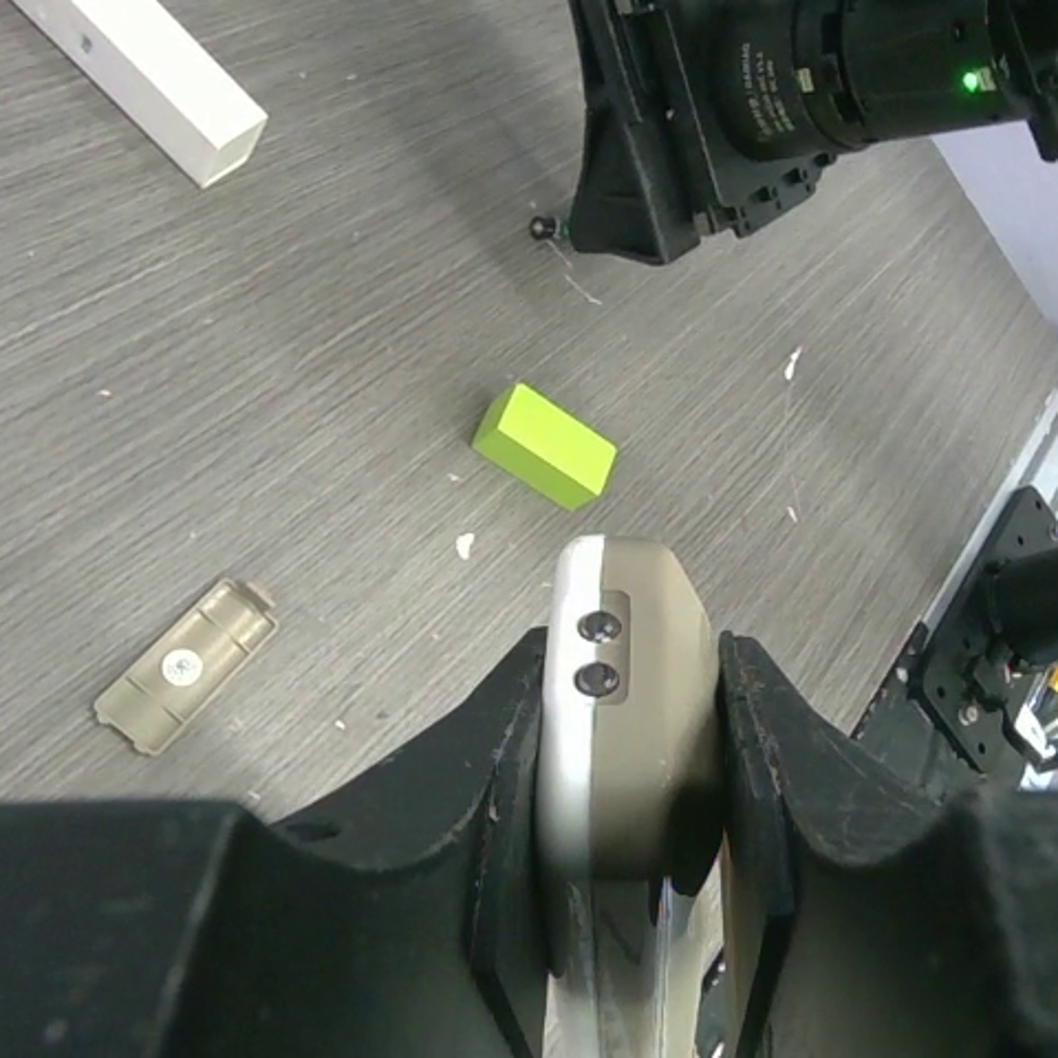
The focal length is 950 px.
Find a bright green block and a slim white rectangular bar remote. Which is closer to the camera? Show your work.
Bright green block: pixel (536, 441), depth ≈ 37.1 cm
Slim white rectangular bar remote: pixel (153, 89), depth ≈ 31.9 cm
Comparison: 31.9 < 37.1
Closer to the camera: slim white rectangular bar remote
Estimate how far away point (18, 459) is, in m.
0.284
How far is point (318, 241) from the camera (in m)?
0.367
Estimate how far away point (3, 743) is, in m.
0.262
